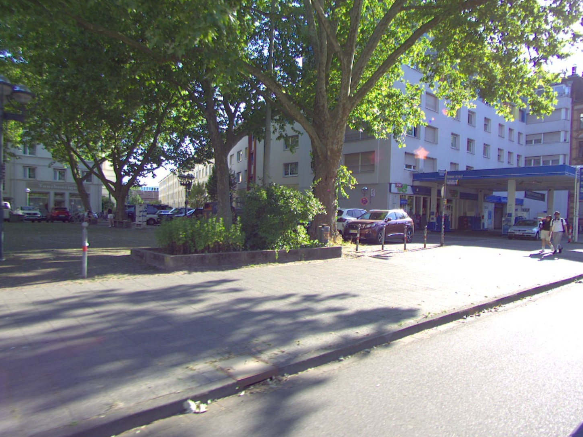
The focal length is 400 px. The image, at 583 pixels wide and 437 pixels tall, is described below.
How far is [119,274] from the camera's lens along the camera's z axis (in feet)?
25.2

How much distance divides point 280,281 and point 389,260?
4772mm

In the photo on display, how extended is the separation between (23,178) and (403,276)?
56.1 meters

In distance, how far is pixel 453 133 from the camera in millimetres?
39717

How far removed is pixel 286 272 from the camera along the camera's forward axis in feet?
29.0

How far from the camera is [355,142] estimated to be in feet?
115

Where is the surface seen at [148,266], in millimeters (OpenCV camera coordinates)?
(-3134, 1002, 8655)

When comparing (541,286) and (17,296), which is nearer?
(17,296)

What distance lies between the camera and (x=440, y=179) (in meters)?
35.9

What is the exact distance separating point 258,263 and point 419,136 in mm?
29387

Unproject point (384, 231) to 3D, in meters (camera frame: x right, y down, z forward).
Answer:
(4.30, 0.58, 18.78)

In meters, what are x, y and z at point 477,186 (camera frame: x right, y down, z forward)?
(19.46, -3.27, 42.84)

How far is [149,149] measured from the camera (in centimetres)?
3207

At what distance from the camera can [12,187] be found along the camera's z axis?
4965 cm

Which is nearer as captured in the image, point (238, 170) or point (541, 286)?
point (541, 286)

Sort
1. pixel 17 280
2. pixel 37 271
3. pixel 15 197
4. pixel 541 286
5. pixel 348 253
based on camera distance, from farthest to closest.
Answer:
pixel 15 197
pixel 348 253
pixel 541 286
pixel 37 271
pixel 17 280

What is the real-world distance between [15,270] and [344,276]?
651 cm

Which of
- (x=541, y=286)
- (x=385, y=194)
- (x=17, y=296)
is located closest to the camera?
(x=17, y=296)

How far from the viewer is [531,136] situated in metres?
53.9

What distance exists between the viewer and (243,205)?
11070 mm

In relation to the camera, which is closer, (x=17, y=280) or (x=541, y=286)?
(x=17, y=280)

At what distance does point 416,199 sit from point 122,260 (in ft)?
99.7

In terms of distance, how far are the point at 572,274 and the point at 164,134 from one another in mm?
34419
